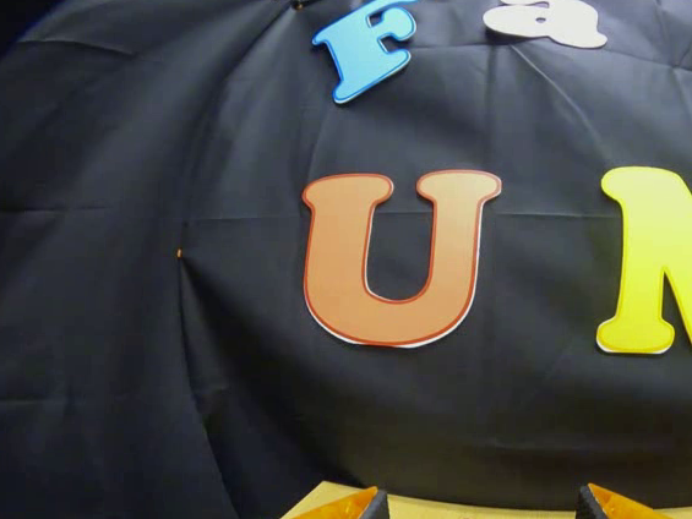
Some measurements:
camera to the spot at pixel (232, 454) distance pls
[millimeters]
roughly 691 mm
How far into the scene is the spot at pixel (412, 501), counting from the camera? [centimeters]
roughly 59.4 cm
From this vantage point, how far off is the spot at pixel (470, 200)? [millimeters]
roughly 546 mm
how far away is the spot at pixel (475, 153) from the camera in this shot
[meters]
roughly 0.562 m
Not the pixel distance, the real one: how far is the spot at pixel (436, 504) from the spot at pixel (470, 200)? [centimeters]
roughly 60.6 cm
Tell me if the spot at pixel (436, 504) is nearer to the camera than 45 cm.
no
